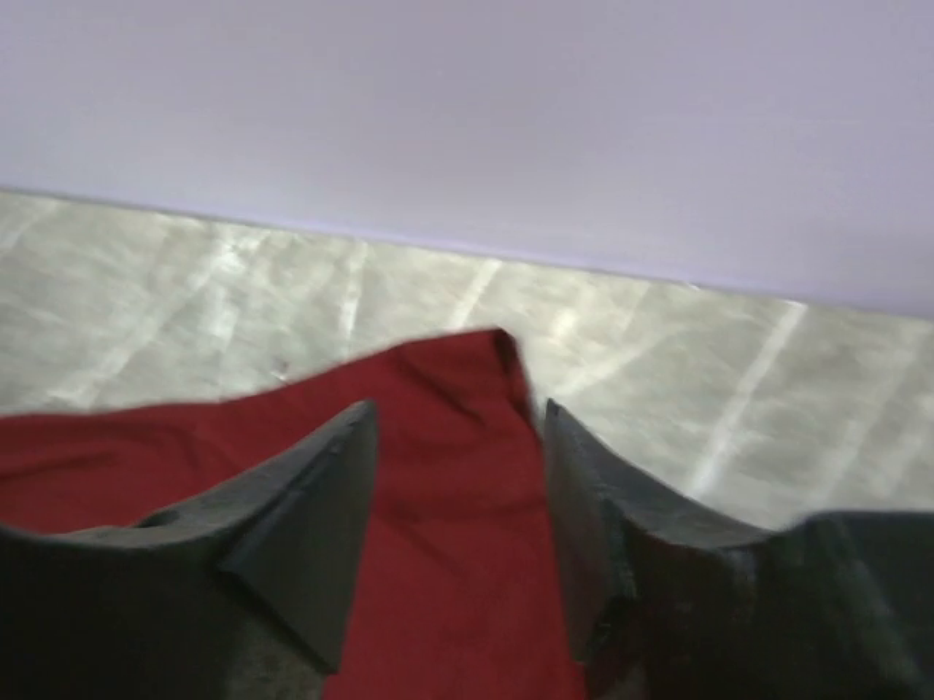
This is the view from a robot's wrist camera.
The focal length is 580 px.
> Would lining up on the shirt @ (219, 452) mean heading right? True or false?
false
